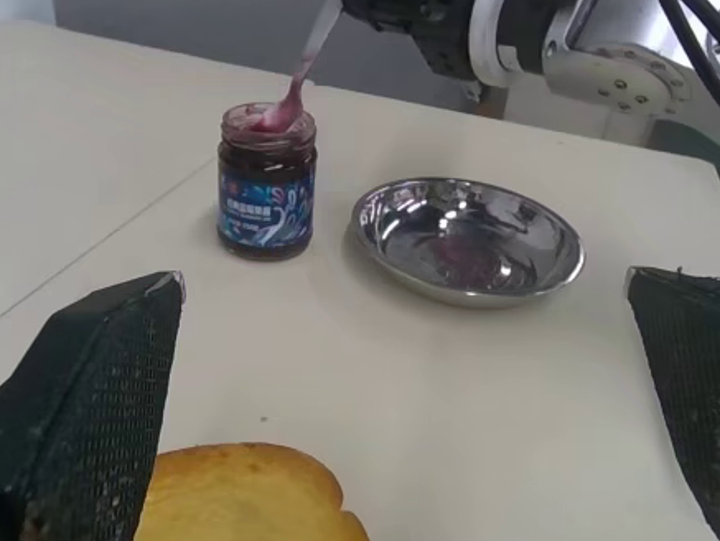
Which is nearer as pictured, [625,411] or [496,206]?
[625,411]

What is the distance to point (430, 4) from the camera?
1.082 feet

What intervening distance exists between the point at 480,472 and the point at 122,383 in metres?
0.216

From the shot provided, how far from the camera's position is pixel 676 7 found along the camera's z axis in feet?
0.785

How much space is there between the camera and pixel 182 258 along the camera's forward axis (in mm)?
377

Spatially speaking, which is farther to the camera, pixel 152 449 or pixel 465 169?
pixel 465 169

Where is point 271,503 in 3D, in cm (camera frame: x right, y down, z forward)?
(-2.9, 7.7, 21.8)

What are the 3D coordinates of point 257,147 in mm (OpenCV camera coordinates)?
(-54, -65, 340)

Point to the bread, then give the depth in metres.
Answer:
(247,538), 0.206 metres

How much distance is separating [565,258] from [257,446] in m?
0.219

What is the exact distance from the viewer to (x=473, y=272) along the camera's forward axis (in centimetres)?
38.6

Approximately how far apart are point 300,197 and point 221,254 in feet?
0.199

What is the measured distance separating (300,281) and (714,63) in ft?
0.744

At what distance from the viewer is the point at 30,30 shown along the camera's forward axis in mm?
737

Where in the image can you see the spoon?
(310, 53)

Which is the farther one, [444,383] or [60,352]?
[444,383]

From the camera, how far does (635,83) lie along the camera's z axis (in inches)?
11.01

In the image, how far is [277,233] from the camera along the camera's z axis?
1.207ft

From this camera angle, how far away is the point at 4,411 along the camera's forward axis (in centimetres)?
6.2
